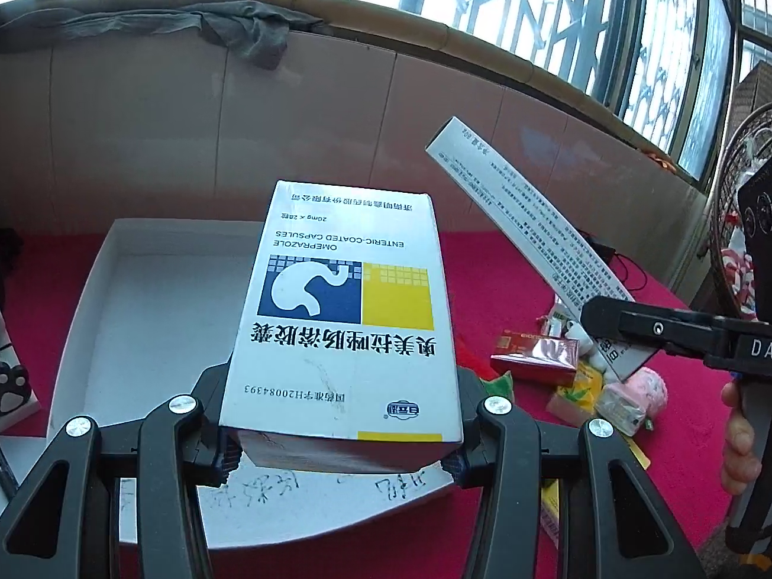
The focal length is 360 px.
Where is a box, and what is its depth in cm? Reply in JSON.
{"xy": [343, 377], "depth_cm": 6.8}
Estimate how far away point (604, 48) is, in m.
0.70
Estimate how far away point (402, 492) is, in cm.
19.4
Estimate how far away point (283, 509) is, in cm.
17.1
